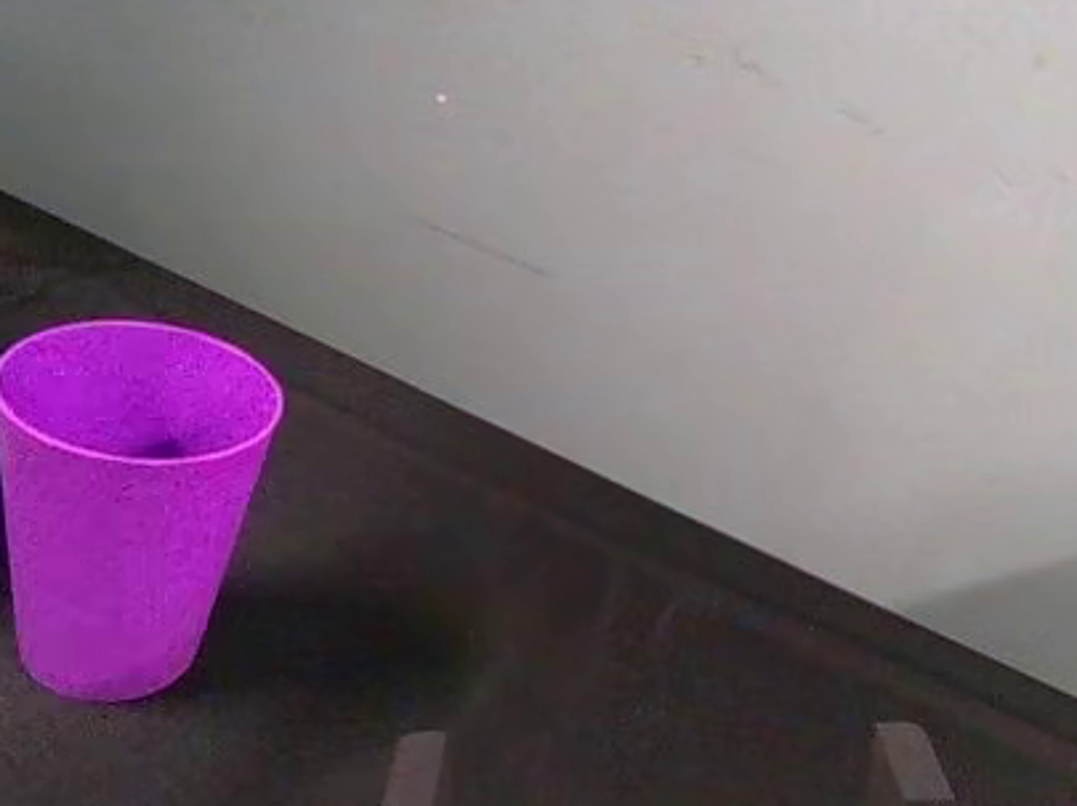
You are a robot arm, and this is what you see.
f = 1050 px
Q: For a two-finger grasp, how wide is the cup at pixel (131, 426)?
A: About 5.4 cm, judging by the image.
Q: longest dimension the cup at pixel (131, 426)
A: Probably 9.7 cm.
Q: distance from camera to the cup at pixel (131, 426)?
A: Depth: 29.4 cm.
